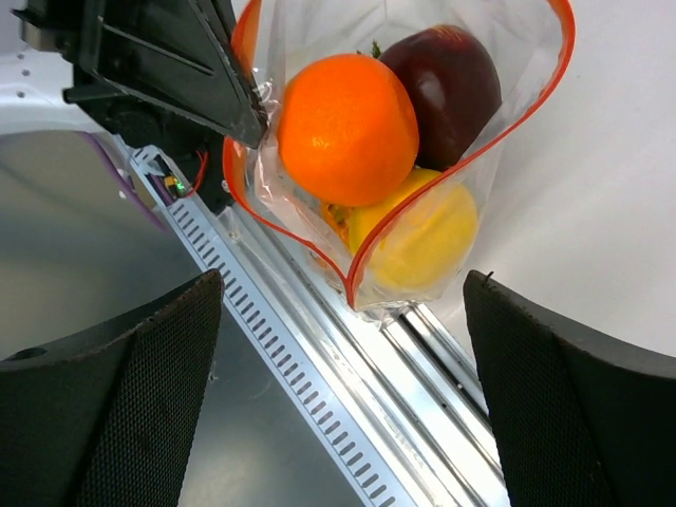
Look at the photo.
I'm curious how wide the orange near (x=349, y=126) is.
7.4 cm.
How much distance lies between the orange near (x=349, y=126) and the dark fruit near (x=447, y=73), point to point?
6.9 cm.
Between the orange near (x=349, y=126) and the yellow-green fruit near (x=430, y=240), which is at greater depth?
The yellow-green fruit.
